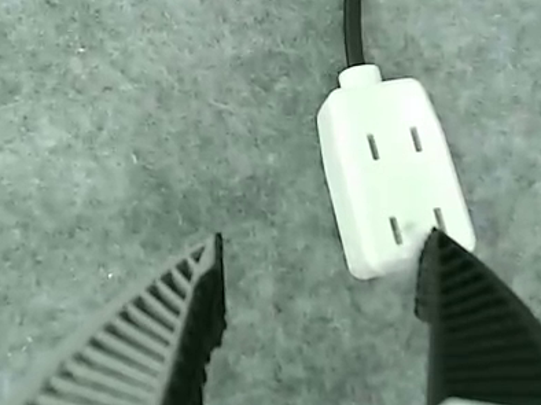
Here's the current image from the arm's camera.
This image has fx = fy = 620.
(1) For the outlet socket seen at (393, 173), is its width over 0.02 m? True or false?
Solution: true
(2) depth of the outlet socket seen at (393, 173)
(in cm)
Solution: 15.8 cm
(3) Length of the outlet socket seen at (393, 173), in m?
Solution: 0.055 m
